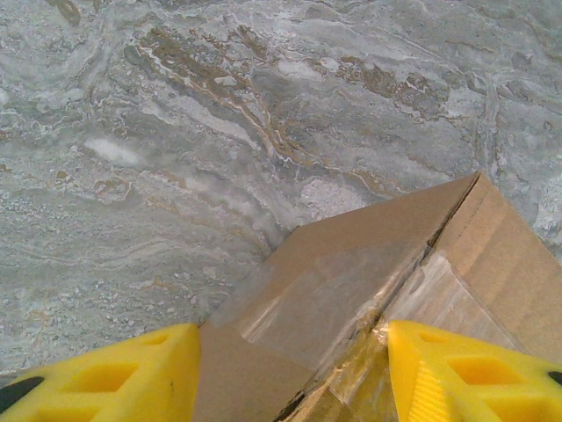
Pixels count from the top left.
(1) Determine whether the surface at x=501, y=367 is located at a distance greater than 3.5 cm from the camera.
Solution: yes
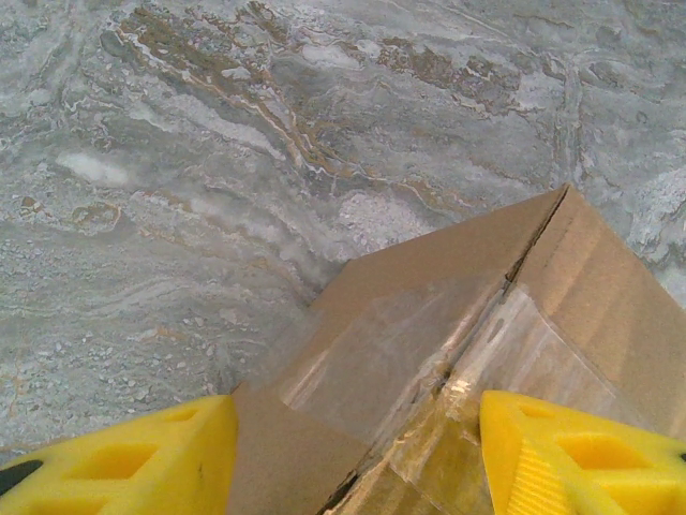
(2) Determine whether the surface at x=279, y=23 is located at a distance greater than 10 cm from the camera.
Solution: yes
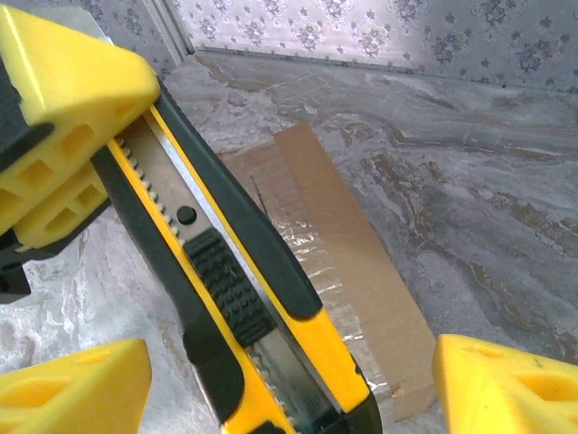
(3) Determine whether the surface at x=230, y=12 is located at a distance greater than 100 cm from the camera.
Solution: no
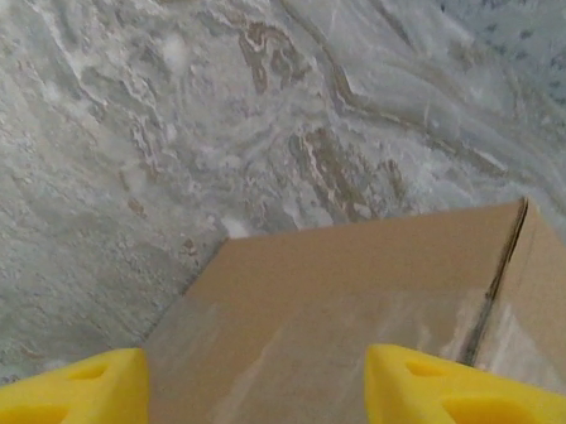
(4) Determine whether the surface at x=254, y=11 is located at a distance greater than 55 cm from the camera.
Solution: no
